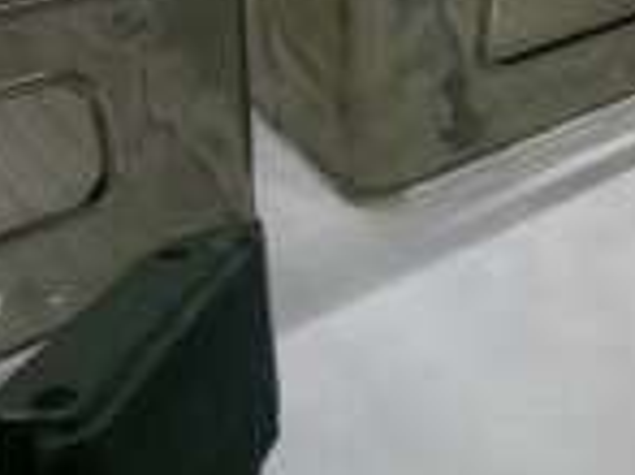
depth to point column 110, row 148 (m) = 0.191
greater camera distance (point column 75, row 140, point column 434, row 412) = point column 75, row 140
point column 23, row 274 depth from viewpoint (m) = 0.197
